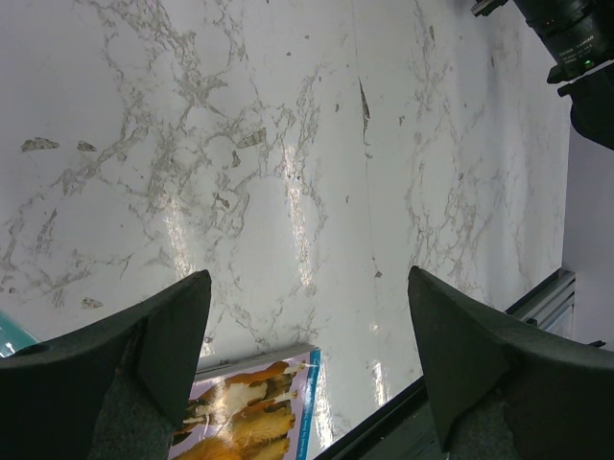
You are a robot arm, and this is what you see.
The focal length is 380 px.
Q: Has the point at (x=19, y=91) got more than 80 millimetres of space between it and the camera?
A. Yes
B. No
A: A.
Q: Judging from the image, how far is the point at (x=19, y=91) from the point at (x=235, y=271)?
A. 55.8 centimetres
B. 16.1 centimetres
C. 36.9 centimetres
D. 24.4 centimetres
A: B.
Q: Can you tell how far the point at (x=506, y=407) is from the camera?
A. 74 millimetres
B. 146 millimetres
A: A.
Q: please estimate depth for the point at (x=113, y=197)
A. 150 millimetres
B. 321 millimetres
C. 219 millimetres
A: C.
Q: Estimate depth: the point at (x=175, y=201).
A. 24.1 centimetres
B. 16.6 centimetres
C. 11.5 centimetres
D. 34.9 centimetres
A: A.
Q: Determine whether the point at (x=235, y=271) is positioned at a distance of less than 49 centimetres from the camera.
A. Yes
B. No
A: A.
